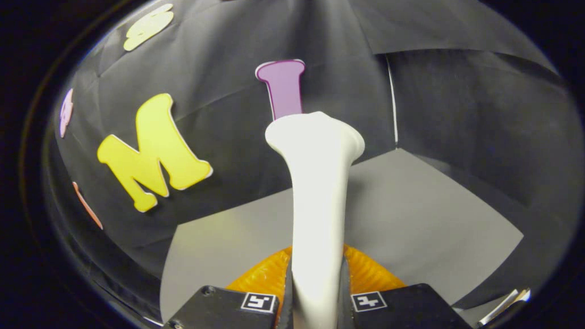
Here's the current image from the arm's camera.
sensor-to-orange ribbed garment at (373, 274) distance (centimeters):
7.9
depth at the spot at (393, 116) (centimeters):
53.0
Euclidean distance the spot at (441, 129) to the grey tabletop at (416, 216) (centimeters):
34.9
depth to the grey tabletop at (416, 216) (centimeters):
20.8
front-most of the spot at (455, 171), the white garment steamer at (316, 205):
white garment steamer at (316, 205)
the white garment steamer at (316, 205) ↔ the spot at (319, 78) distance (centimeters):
50.6
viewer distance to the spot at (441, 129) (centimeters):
37.3
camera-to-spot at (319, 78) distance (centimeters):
49.6
